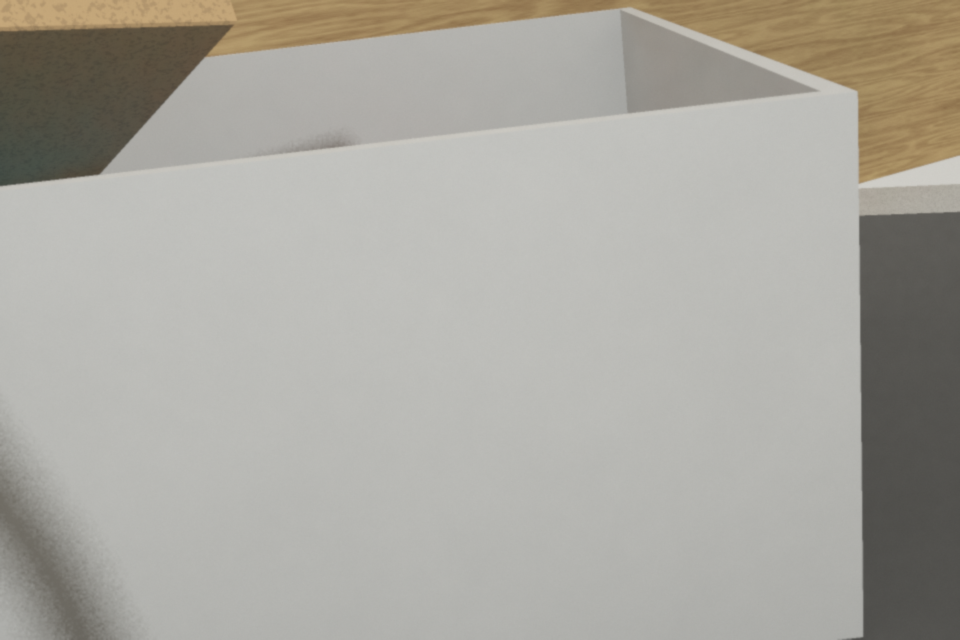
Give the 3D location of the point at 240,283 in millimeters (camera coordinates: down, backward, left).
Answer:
(-7, -227, 47)

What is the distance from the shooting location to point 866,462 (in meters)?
0.333

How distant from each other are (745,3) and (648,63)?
3.897 metres

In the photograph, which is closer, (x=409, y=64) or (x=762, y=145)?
(x=762, y=145)

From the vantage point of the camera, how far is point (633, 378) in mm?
235

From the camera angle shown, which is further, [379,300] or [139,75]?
[139,75]

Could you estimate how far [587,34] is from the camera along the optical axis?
19.70 inches

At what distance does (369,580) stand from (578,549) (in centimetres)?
4.5

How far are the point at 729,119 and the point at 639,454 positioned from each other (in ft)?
0.233

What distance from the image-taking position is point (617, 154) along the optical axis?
0.220 meters

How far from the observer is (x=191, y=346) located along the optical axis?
23.1cm

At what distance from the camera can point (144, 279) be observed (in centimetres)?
22.6

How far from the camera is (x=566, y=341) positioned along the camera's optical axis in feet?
0.760

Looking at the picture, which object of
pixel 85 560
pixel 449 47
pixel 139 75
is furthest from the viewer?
pixel 449 47

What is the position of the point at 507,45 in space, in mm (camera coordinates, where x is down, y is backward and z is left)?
(-120, -501, -12)

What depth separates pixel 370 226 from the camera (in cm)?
22.4

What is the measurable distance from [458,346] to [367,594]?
0.060 metres

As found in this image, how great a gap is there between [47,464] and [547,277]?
110 millimetres

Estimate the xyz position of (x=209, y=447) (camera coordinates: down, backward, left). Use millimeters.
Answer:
(26, -238, 56)

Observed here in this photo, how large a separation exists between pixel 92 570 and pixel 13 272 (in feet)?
0.219

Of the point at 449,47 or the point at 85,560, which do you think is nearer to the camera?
the point at 85,560

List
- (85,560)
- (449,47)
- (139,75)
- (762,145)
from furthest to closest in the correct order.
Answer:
(449,47) > (139,75) > (85,560) > (762,145)

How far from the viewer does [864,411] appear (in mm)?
366
